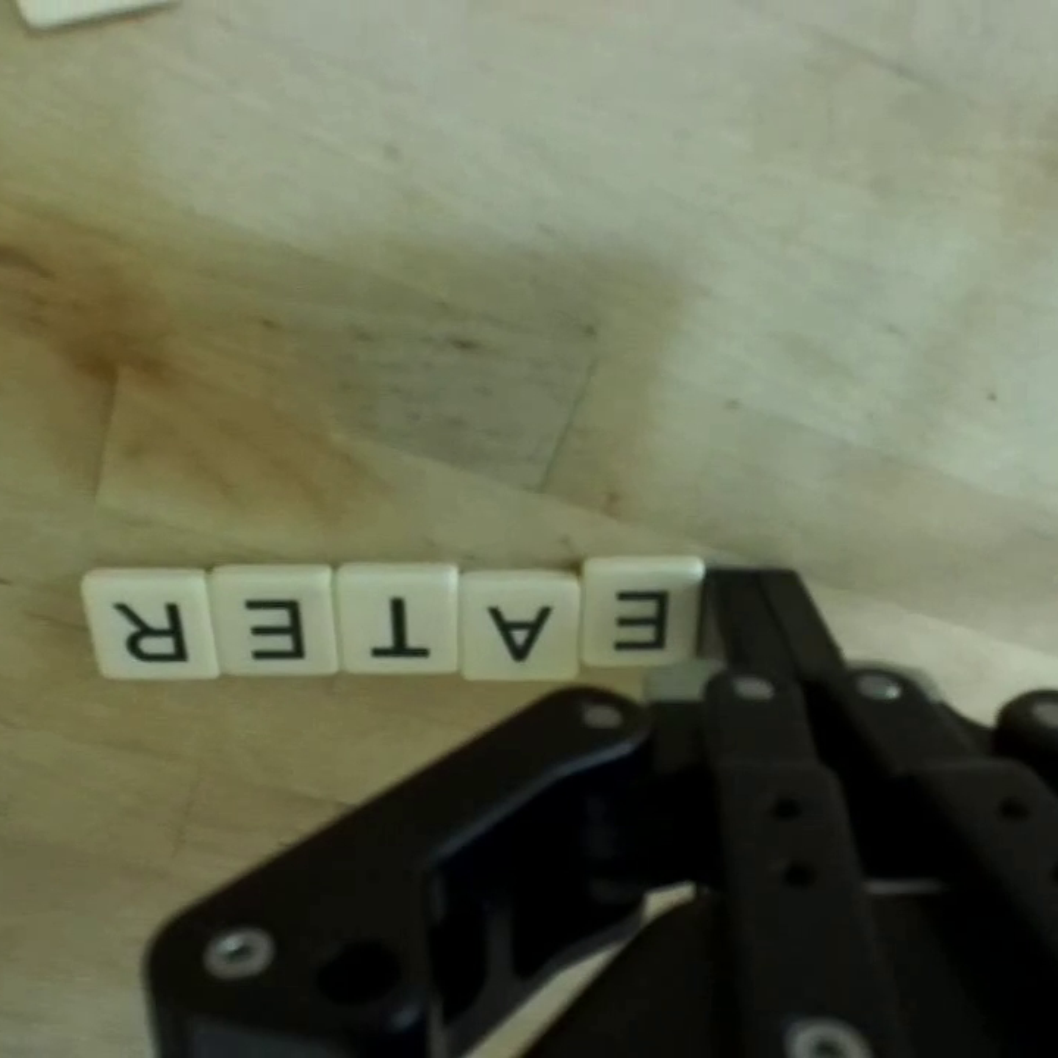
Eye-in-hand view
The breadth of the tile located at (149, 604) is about 2 cm.
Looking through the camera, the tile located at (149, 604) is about 16 cm away.
